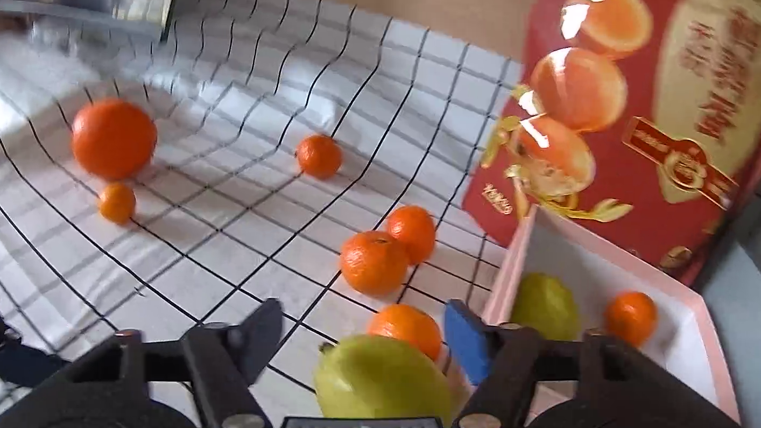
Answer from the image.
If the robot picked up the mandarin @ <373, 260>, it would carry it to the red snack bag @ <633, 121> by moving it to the right in the frame.
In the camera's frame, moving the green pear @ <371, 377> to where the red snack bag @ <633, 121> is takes 0.220 m to the right, 0.144 m up and 0.110 m forward.
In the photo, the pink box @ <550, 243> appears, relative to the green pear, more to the right.
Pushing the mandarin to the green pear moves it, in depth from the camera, closer
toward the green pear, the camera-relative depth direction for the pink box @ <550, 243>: closer
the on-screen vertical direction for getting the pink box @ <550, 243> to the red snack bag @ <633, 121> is up
